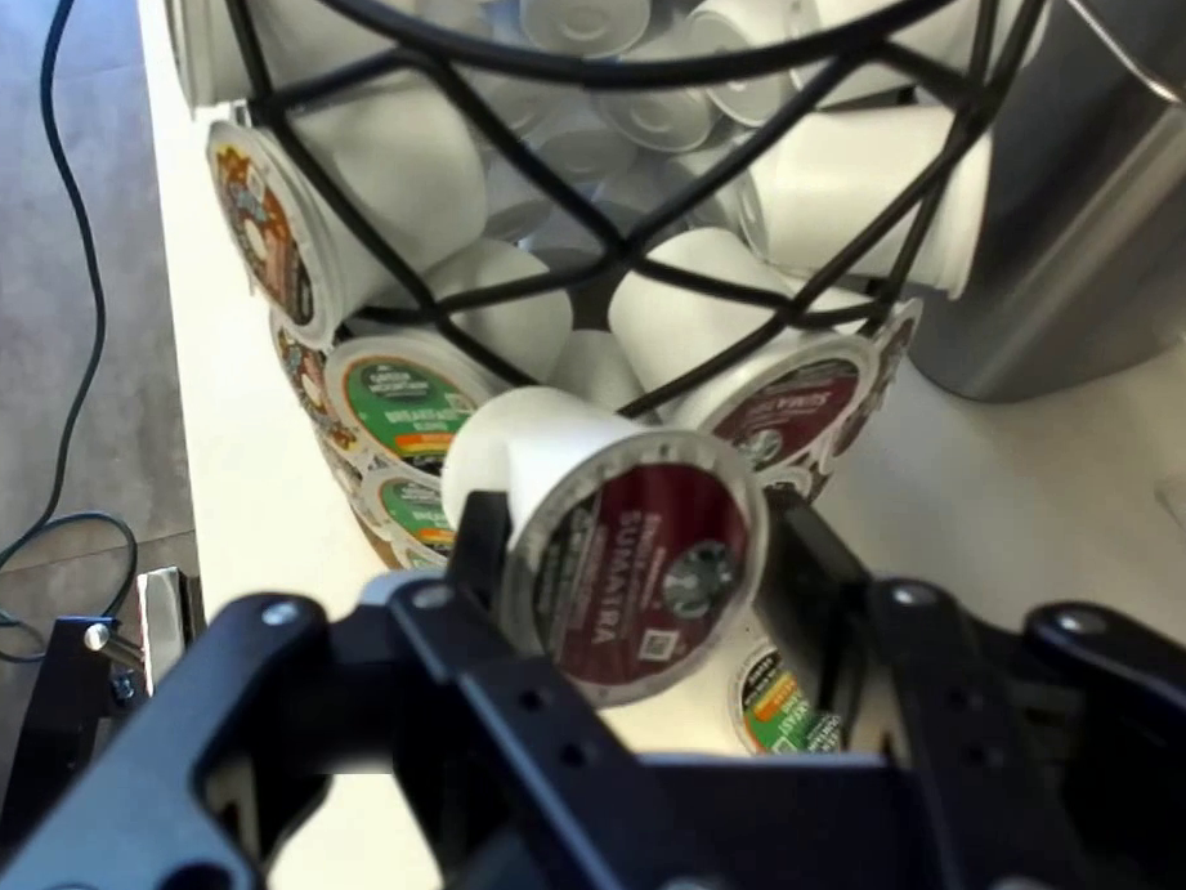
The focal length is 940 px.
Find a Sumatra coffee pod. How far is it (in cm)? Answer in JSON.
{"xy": [638, 508], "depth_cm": 15.1}
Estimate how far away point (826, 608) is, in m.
0.139
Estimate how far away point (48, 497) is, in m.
1.363
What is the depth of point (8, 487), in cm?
137.4
